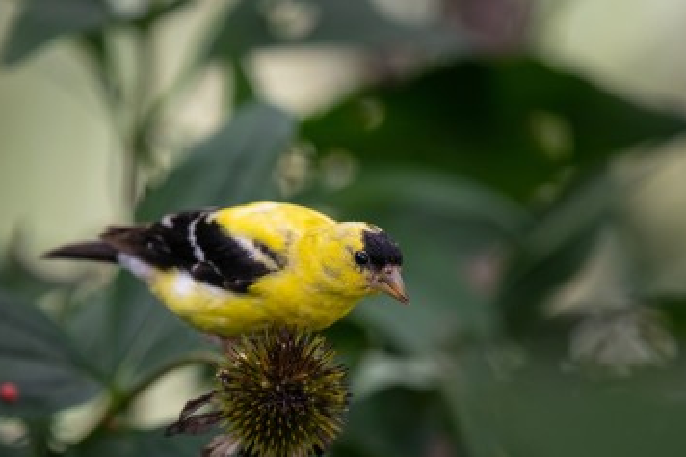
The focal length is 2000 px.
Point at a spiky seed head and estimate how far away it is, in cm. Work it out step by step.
Position in the image: (282, 394)
Endpoints: (249, 336), (316, 454)
Apparent span = sqrt((316 - 249)^2 + (454 - 336)^2) = 136 px
Actual span ≈ 4.0 cm
Depth = focal length * actual span / apparent span = 2000 * 4.0 / 136 = 58.8 cm
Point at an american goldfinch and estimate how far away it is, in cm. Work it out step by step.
Position in the image: (255, 267)
Endpoints: (47, 255), (401, 278)
Apparent span = sqrt((401 - 47)^2 + (278 - 255)^2) = 355 px
Actual span ≈ 11.7 cm
Depth = focal length * actual span / apparent span = 2000 * 11.7 / 355 = 65.9 cm
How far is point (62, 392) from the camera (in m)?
0.720
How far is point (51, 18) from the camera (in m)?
0.922
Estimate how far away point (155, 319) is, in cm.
72.5
